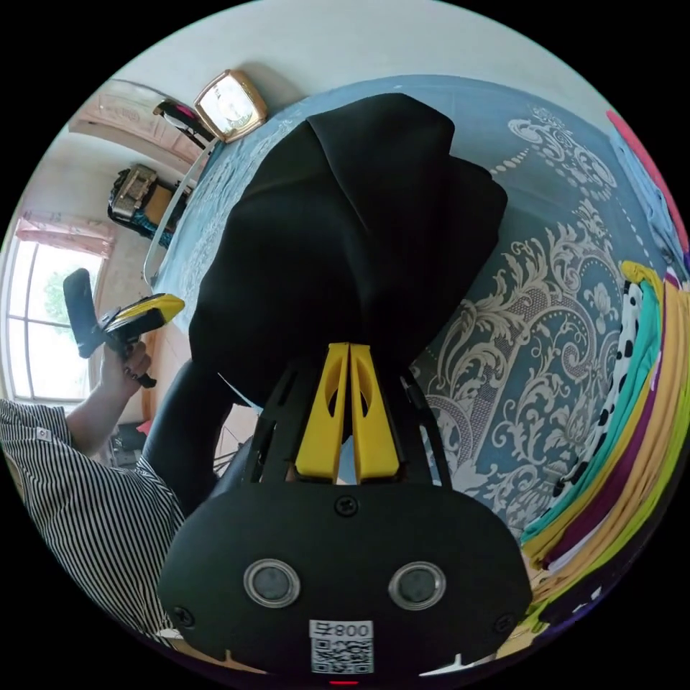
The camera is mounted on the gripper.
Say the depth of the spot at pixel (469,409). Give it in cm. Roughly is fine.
Looks like 20 centimetres.
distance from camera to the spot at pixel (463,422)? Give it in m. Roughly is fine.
The spot at pixel (463,422) sits about 0.20 metres away.
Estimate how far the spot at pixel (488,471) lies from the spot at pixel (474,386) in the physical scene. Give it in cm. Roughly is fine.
Best guess: 10 centimetres.
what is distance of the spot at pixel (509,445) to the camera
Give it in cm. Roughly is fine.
Estimated at 17 centimetres.
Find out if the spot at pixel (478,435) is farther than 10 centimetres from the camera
Yes.
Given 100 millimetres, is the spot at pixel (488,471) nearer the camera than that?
No.
